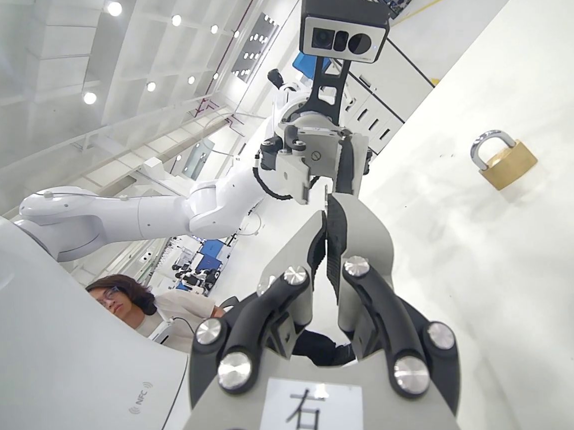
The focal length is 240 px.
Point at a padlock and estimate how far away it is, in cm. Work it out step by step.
Location: (514, 160)
Endpoints: (479, 136), (520, 177)
Size in pixels = √((520 - 479)² + (177 - 136)²) = 58 px
Real size ≈ 5.5 cm
Depth = focal length × real size / size in pixels = 240 × 5.5 / 58 = 22.8 cm
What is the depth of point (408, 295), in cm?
27.4
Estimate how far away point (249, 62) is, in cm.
545.2
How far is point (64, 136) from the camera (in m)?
3.148
